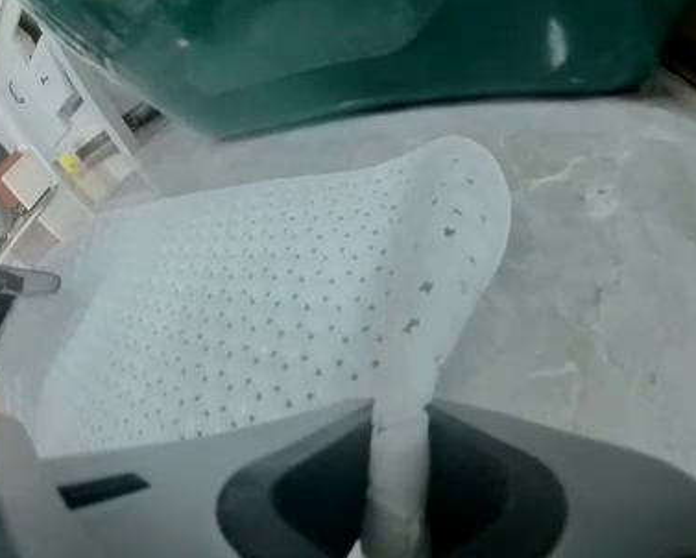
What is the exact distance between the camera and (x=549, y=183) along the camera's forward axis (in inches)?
6.91

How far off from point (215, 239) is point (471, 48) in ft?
1.063

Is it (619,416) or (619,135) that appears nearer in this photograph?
(619,416)

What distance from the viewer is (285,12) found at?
219 mm

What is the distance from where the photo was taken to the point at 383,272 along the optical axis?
18.0 cm

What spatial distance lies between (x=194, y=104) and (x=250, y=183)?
0.202 metres

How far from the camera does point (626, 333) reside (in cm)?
10.4

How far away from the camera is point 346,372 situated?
152 millimetres

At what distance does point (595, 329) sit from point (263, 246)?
242 millimetres

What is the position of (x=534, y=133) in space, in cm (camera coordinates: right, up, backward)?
(17.8, 14.2, -21.2)

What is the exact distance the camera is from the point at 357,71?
10.64 inches

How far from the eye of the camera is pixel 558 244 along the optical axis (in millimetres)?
147

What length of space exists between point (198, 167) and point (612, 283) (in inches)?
20.89

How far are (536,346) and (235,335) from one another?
0.188m

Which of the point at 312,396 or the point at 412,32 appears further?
the point at 412,32

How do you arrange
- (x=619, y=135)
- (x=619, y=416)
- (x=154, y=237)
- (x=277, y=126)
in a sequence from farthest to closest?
(x=277, y=126) > (x=154, y=237) > (x=619, y=135) > (x=619, y=416)

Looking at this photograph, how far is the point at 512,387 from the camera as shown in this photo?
118mm

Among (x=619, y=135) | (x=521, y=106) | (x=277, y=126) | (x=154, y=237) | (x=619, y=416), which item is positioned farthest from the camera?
(x=277, y=126)

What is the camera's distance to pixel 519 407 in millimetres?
111

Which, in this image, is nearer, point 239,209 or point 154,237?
point 239,209

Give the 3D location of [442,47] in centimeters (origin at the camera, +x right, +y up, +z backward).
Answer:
(8.8, 23.9, -22.1)

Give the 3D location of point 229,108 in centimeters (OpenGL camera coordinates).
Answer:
(-17.9, 24.1, -35.7)

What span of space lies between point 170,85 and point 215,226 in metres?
0.266
